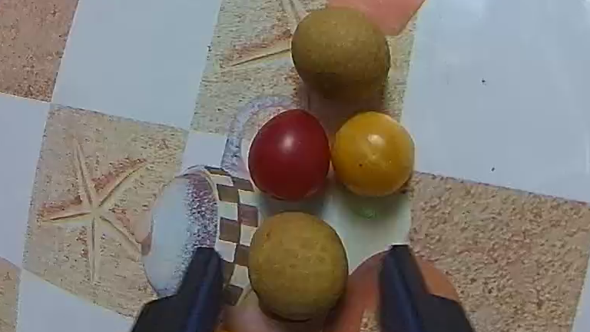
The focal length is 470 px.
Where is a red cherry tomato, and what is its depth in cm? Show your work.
Position in the image: (289, 154)
Edges: (289, 111), (289, 200)
Apparent size = 200 - 111 = 89 px
Actual size: about 2.3 cm
Depth = focal length * actual size / apparent size = 470 * 2.3 / 89 = 12.1 cm
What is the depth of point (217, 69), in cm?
14.8
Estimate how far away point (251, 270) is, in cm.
11.7
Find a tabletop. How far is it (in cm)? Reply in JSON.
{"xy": [504, 48], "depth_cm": 12.7}
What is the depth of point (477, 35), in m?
0.129
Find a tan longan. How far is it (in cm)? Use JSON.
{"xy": [298, 265], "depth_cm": 11.0}
